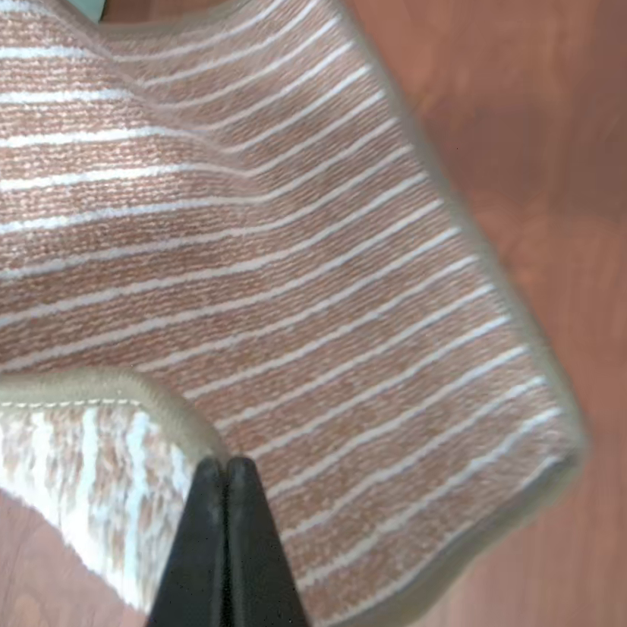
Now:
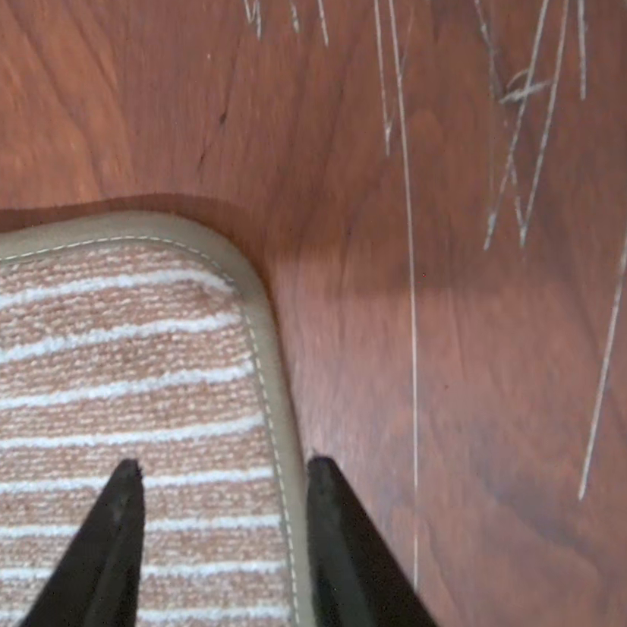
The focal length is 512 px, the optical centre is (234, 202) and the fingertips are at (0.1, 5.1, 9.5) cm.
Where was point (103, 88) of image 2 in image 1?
[584, 4]
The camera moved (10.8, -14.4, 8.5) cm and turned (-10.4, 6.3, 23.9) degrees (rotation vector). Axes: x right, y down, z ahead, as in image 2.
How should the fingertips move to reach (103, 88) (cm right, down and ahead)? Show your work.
In image 1: (584, 4)
Lens distortion: small
With the camera's turn undone = (584, 4) rotated by (10.4, -6.3, -23.9) degrees = (410, -220)
Shift in y = -220 - 88 = -308 px
Pixels from centre = -220 - 202 = -422 px
Depth = (focal length * move down - pixels from centre * move ahead) / shift = (512 * (-14.4) - (-422) * 8.5) / (-308) = (-7372.8 - (-3587)) / (-308) = -3785.8 / (-308) = 12.3 cm
Right of the camera = (x - centre x) * depth / focal length = (103 - 234) * 12.3 / 512 = -3.1 cm
Down from the camera = (y - centre y) * depth / focal length = (88 - 202) * 12.3 / 512 = -2.7 cm
From the fingertips = (right, down, depth) - fingertips = (-3.1, -2.7, 12.3) - (0.1, 5.1, 9.5) = (-3.2, -7.8, 2.8) cm
Would closing now pinch that exact spot? no
